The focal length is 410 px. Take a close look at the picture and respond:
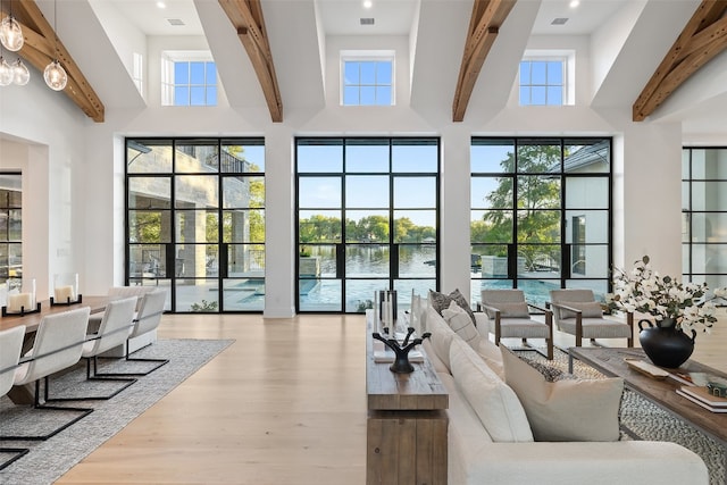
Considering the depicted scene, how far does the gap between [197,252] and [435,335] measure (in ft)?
20.0

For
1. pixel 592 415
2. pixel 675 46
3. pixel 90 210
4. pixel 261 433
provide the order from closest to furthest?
1. pixel 592 415
2. pixel 261 433
3. pixel 675 46
4. pixel 90 210

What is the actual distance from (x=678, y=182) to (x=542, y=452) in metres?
7.64

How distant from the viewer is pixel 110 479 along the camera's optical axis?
245 cm

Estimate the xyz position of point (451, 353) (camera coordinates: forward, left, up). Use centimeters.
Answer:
(229, -49, -62)

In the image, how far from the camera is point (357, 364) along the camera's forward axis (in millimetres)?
4672

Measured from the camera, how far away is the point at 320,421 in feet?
10.5

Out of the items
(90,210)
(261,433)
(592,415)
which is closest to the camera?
(592,415)

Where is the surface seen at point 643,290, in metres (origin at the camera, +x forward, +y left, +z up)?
(3.30, -2.26, -0.39)

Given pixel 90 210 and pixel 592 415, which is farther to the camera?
pixel 90 210

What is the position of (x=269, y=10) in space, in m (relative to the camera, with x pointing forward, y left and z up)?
(5.75, 1.32, 3.26)

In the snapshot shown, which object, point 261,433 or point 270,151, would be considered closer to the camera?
point 261,433

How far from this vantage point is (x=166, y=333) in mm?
6180

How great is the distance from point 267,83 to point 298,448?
538cm

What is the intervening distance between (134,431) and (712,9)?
8423mm

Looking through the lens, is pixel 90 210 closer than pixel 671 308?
No

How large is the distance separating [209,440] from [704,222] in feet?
32.2

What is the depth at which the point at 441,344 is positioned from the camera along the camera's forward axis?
268cm

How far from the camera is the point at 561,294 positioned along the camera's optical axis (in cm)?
571

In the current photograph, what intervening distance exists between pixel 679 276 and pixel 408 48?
619 centimetres

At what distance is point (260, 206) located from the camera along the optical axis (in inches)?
305

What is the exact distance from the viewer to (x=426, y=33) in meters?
6.12

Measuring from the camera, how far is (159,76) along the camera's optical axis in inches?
295
